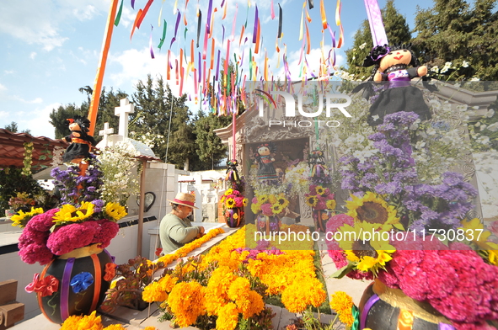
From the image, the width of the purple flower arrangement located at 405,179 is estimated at 384 mm.
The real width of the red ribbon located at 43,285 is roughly 149 mm.
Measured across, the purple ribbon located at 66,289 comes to 36 mm.
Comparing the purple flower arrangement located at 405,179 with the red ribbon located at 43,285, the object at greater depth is the red ribbon.
